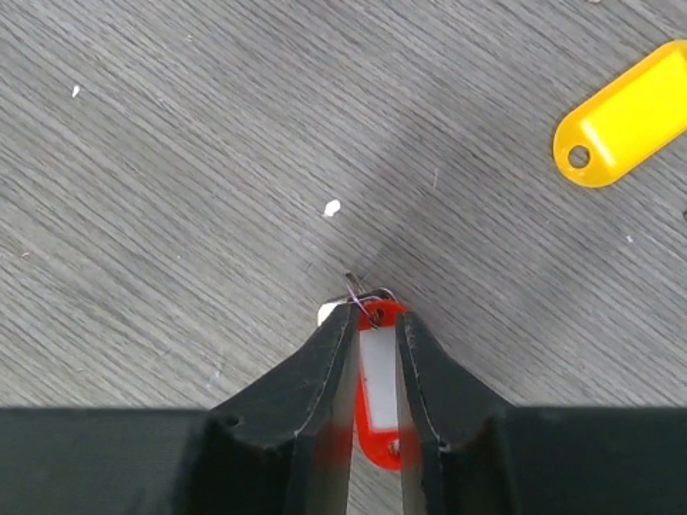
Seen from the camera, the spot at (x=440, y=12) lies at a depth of 5.8 inches.
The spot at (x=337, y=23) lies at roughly 5.9 inches from the camera.
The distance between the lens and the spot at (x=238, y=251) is 6.3 inches.
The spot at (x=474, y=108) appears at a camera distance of 5.8 inches.
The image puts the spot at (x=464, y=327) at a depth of 6.0 inches.
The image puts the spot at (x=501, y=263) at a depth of 5.9 inches.
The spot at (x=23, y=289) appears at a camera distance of 6.6 inches.
